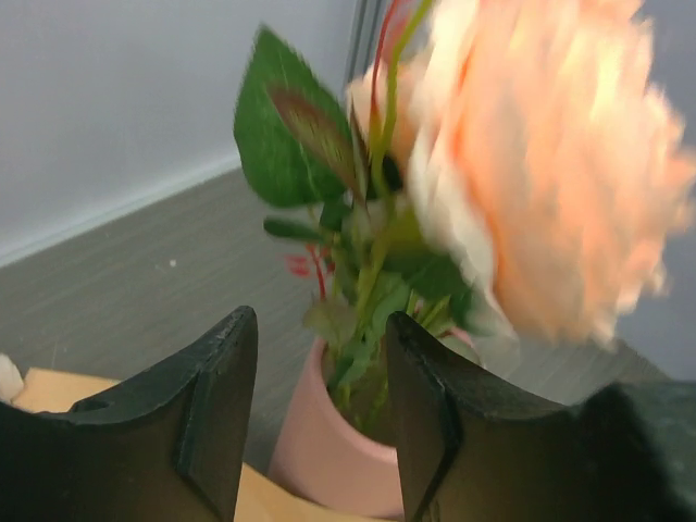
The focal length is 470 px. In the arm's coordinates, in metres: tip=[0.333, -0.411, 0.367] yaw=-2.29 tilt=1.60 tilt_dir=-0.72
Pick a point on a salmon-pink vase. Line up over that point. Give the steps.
Salmon-pink vase: at (332, 467)
Spot straight below the gripper: (284, 481)
Gap right in the picture ≈ 0.019 m
Gap up in the picture ≈ -0.011 m (measured parallel to the ground, though from here the point appears above the landing spot)
Picture right, in the arm's axes = (cos(yaw), sin(yaw)) = (cos(-2.29), sin(-2.29)) = (-0.659, -0.752)
Picture up, in the arm's axes = (-sin(yaw), cos(yaw)) = (0.752, -0.659)
Move = gap right · picture right + gap up · picture up = 0.019 · (-0.659, -0.752) + (-0.011) · (0.752, -0.659) = (-0.021, -0.007) m
Target = tip + move = (0.333, -0.411) + (-0.021, -0.007) = (0.312, -0.418) m
Distance to move = √((-0.021)² + (-0.007)²) = 0.022 m
Lined up before moving (within 0.02 m)? 0.022 ≥ 0.02, so no
